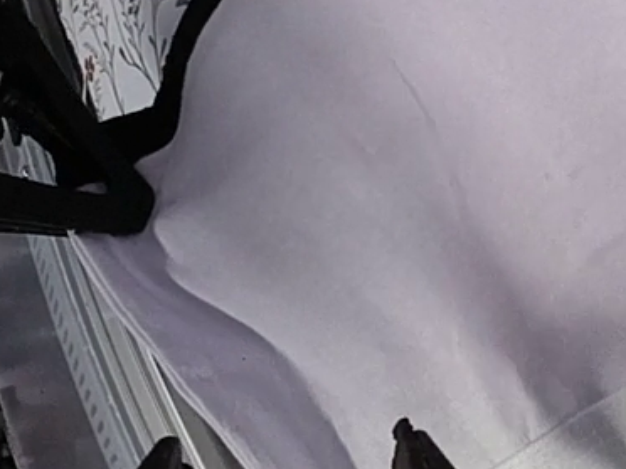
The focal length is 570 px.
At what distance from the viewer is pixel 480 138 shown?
0.398ft

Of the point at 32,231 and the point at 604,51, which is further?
the point at 32,231

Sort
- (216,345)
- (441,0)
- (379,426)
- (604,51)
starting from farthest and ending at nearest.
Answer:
(216,345), (379,426), (441,0), (604,51)

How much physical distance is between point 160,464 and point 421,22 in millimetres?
109

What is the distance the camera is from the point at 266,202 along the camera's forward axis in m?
0.17

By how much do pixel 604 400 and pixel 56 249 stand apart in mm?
334

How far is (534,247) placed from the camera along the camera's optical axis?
4.54 inches

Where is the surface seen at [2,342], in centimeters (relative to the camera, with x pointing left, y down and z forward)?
(33.9, 12.7, 56.4)

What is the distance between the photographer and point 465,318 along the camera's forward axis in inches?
5.17

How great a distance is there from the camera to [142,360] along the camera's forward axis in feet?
0.89

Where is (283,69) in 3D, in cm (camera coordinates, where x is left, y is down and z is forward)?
(0.9, -4.9, 16.6)

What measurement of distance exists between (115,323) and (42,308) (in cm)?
15.3

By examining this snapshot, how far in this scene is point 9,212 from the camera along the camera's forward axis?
144 millimetres

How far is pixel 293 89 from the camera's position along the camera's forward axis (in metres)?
0.16

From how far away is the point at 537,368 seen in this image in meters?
0.12

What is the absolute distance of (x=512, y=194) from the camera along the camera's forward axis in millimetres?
118

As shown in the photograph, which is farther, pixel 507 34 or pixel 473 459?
pixel 473 459

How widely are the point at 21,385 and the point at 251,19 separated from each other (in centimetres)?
50.1

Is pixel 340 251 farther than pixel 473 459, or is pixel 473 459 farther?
pixel 340 251

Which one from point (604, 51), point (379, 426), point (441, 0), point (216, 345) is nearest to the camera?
point (604, 51)

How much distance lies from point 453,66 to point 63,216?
4.52 inches

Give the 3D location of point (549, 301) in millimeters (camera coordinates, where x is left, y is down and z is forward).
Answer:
(-50, 15, 114)

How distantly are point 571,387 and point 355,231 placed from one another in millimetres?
69
